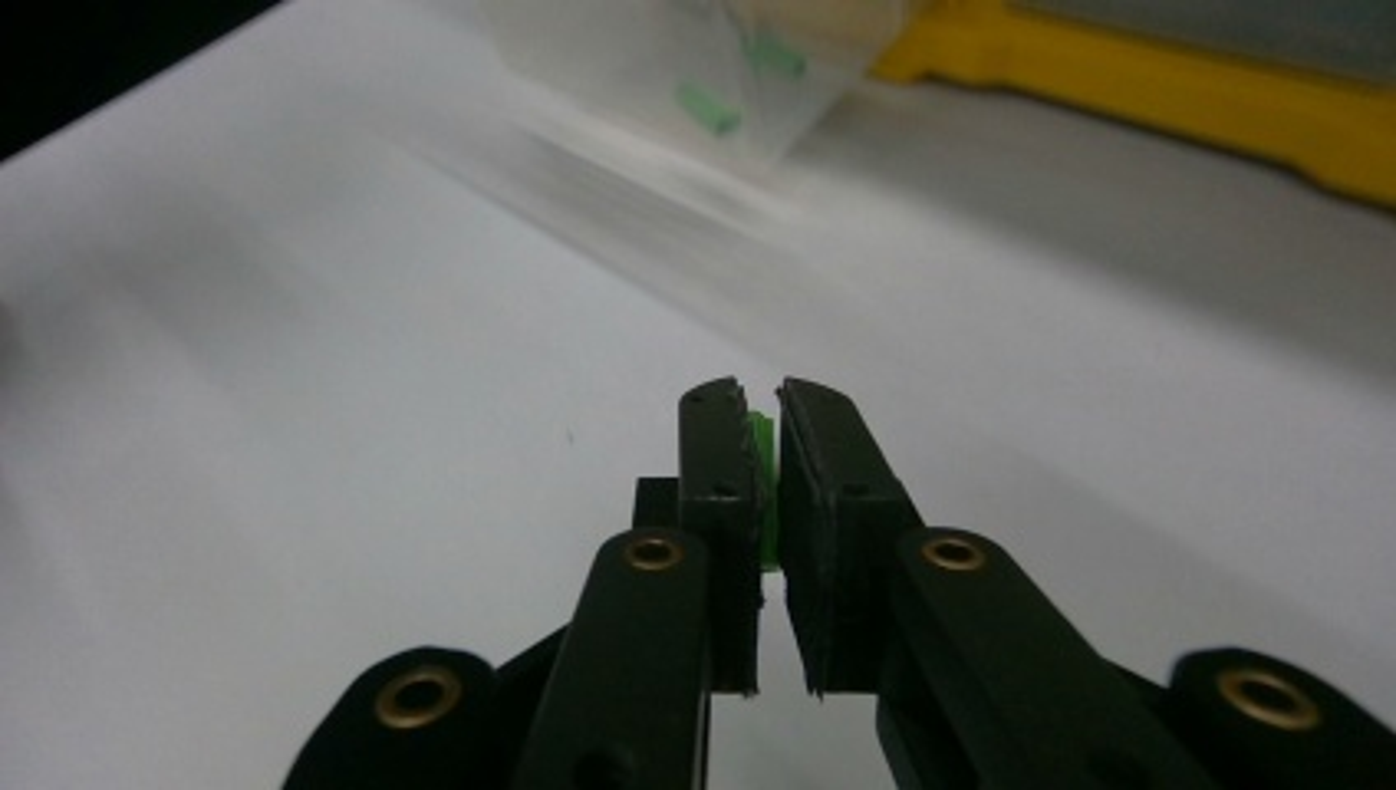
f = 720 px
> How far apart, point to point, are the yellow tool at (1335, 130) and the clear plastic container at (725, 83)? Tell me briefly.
Estimated: 14.1 centimeters.
